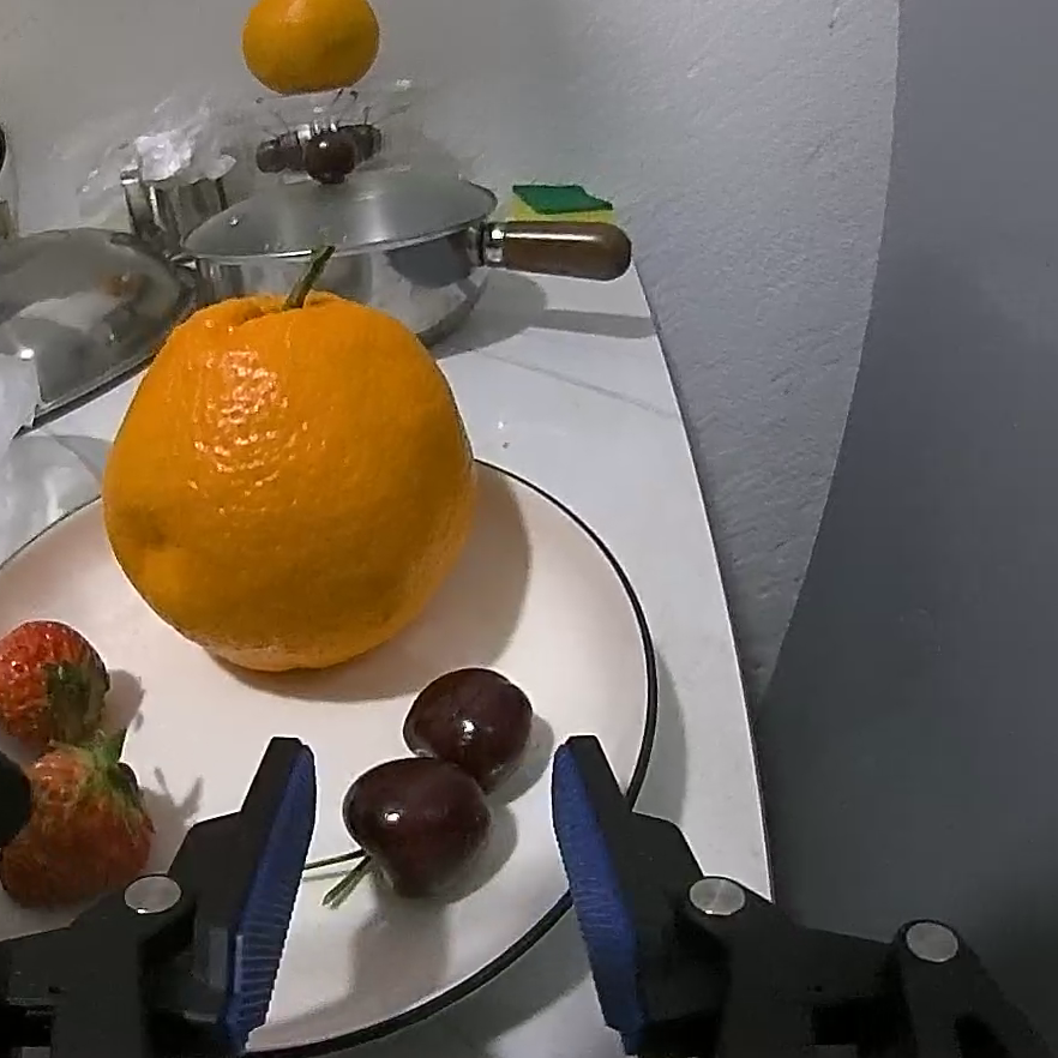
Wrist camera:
Prompt: If the photo were a map with north at the top, would the small orange at pixel [312, 35] be north of the steel saucepan at pixel [377, 256]?
Response: Yes

Prompt: If the image is read out row by row starting from the top, is the steel saucepan at pixel [377, 256] reached before the small orange at pixel [312, 35]?
Response: No

Prompt: To slide the large orange at pixel [289, 486] to the horizontal centre of the photo, which way should it move, right or left?
Response: Right

Prompt: Which way should the wrist camera pan, right or left, to push the small orange at pixel [312, 35] out of the image soonest?
Response: Right

Prompt: If you ran a tape measure from the lens to each object, which of the steel saucepan at pixel [377, 256] or the large orange at pixel [289, 486] would give the smaller reading?
Response: The large orange

